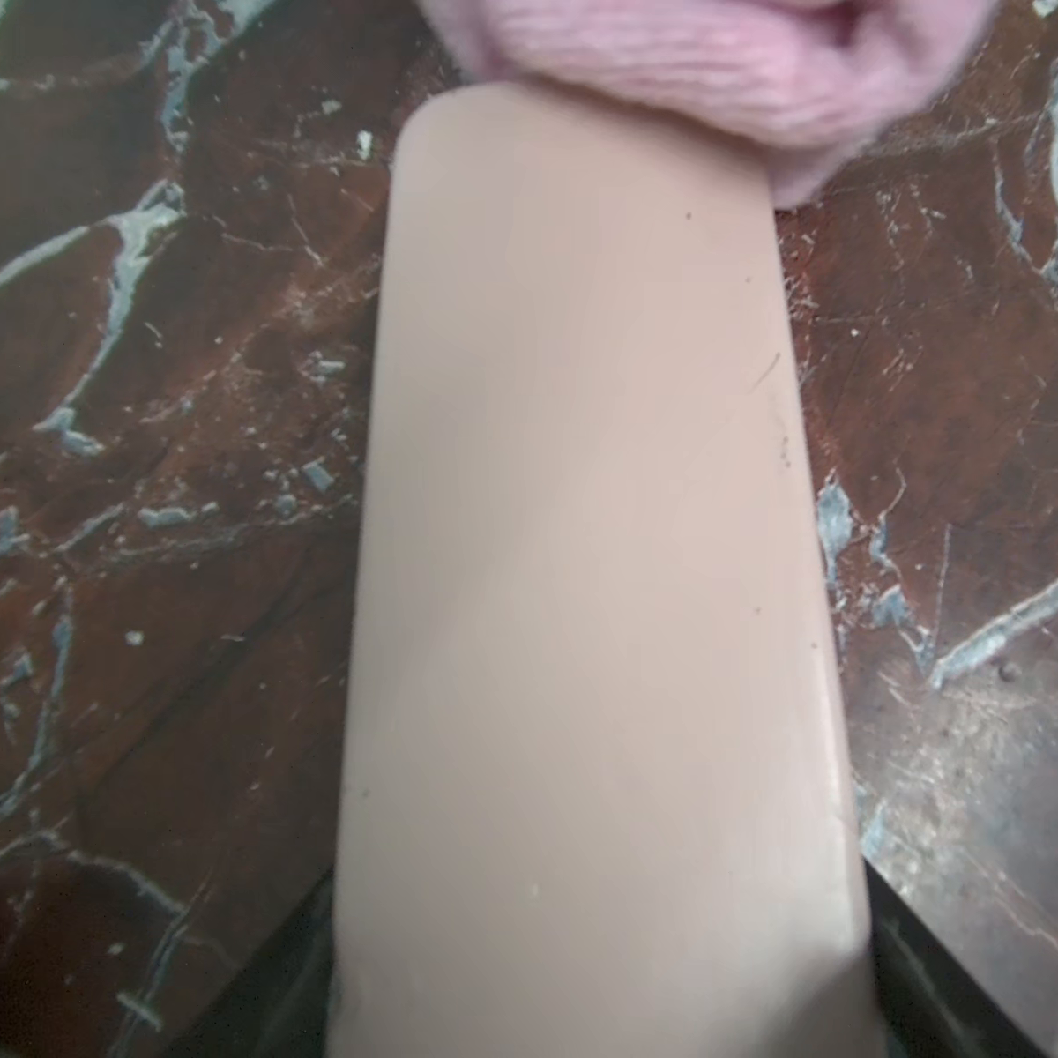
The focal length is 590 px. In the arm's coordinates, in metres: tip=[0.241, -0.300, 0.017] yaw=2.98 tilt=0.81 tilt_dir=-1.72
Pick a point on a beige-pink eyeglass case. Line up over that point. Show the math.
Beige-pink eyeglass case: at (601, 879)
Going straight down, the gripper lands at: (598, 851)
Gap right in the picture ≈ 0.000 m
Gap up in the picture ≈ 0.002 m
Picture right, in the arm's axes = (cos(yaw), sin(yaw)) = (cos(2.98), sin(2.98)) = (-0.987, 0.161)
Picture up, in the arm's axes = (-sin(yaw), cos(yaw)) = (-0.161, -0.987)
Move = gap right · picture right + gap up · picture up = 0.000 · (-0.987, 0.161) + 0.002 · (-0.161, -0.987) = (0.000, -0.002) m
Goal = tip + move = (0.241, -0.300) + (0.000, -0.002) = (0.241, -0.302) m
Length of the move = √(0.000² + (-0.002)²) = 0.002 m
Lined up before moving (within 0.02 m)? 0.002 < 0.02, so yes
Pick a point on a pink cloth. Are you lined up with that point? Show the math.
Pink cloth: at (801, 75)
Going straight down, the gripper lands at: (598, 851)
Gap right in the picture ≈ 0.031 m
Gap up in the picture ≈ 0.107 m
Picture right, in the arm's axes = (cos(yaw), sin(yaw)) = (cos(2.98), sin(2.98)) = (-0.987, 0.161)
Picture up, in the arm's axes = (-sin(yaw), cos(yaw)) = (-0.161, -0.987)
Move = gap right · picture right + gap up · picture up = 0.031 · (-0.987, 0.161) + 0.107 · (-0.161, -0.987) = (-0.048, -0.101) m
Goal = tip + move = (0.241, -0.300) + (-0.048, -0.101) = (0.193, -0.401) m
Length of the move = √((-0.048)² + (-0.101)²) = 0.112 m
Lined up (within 0.02 m)? 0.112 ≥ 0.02, so no
